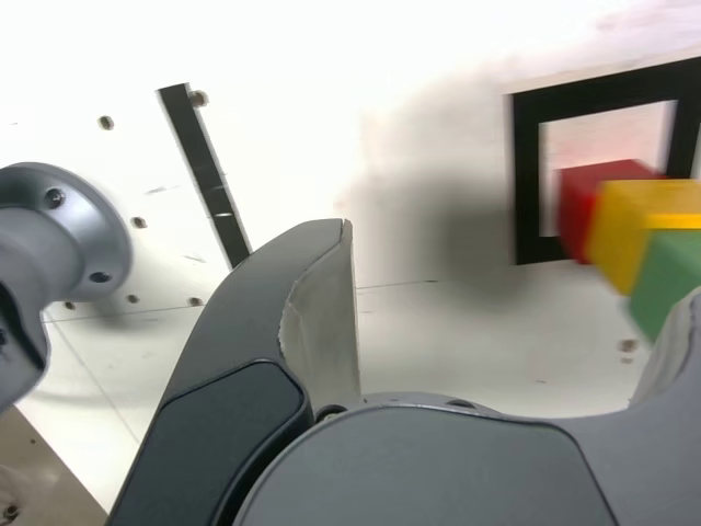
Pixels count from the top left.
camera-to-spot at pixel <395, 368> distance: 33.4 cm
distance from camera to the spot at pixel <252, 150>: 25.6 cm
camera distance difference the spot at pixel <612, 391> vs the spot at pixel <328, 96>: 8.6 cm
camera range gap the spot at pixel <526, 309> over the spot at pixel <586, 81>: 7.6 cm
